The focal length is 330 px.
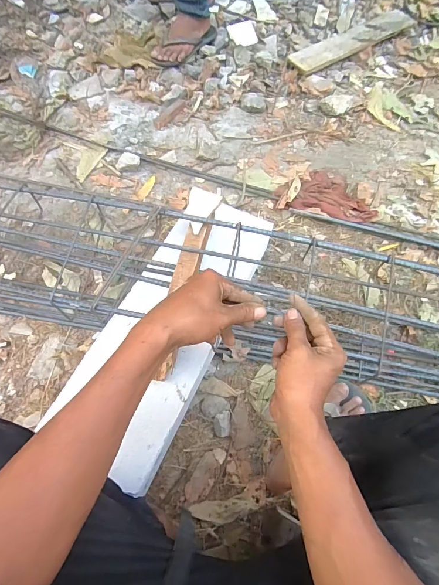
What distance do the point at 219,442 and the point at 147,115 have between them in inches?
39.77

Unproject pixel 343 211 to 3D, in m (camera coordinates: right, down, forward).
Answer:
(0.333, -0.217, 0.894)

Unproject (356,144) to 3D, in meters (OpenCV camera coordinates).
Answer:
(0.436, -0.470, 1.056)

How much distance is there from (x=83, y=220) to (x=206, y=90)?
638 mm

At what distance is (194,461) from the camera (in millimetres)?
658

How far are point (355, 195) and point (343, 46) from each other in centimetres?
70.9

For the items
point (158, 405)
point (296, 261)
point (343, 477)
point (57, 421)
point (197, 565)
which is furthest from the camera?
point (296, 261)

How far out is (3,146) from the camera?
1.036 meters

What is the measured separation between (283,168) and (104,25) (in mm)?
920

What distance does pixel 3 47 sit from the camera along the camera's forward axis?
121.0 cm

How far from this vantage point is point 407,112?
111.4 centimetres

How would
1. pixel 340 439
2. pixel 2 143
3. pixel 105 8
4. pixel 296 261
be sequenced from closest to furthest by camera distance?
pixel 340 439
pixel 296 261
pixel 2 143
pixel 105 8

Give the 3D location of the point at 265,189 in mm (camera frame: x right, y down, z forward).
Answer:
(131, -295, 949)

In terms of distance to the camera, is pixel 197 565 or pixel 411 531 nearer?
pixel 411 531

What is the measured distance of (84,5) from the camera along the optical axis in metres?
1.278

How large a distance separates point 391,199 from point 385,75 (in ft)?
1.896

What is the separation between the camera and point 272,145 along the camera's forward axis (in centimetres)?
104.4

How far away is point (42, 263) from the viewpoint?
0.826m

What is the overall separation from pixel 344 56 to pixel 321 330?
4.223 feet

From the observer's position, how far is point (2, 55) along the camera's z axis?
1.196 m

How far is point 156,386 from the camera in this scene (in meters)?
0.589

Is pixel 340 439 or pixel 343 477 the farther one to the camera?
pixel 340 439

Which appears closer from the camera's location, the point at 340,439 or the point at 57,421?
the point at 57,421
